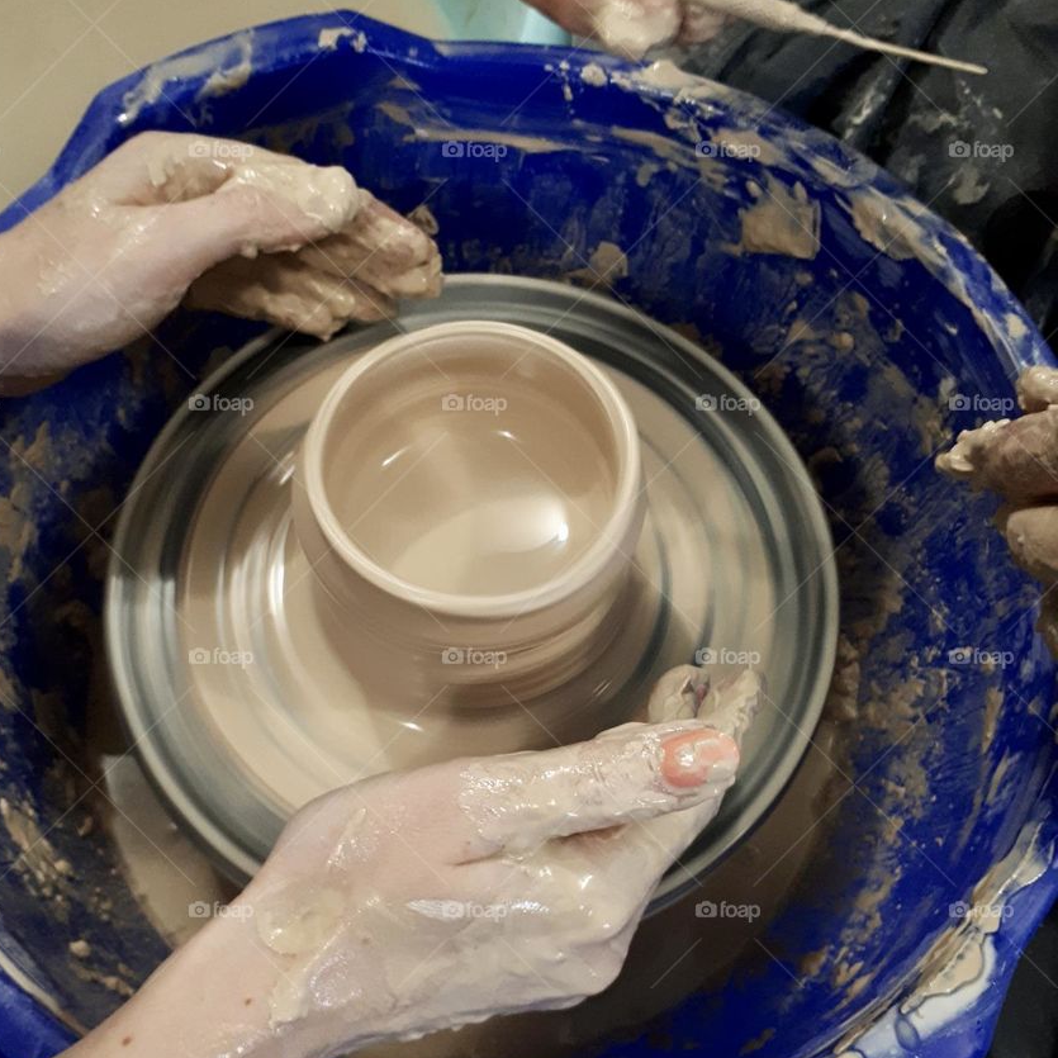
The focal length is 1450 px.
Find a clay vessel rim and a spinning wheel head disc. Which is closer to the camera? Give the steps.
Clay vessel rim: at (521, 598), depth ≈ 43.9 cm
Spinning wheel head disc: at (308, 691), depth ≈ 50.4 cm
Depths: 43.9 < 50.4
Closer: clay vessel rim
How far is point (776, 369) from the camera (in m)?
0.547
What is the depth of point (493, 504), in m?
0.520
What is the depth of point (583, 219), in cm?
53.9
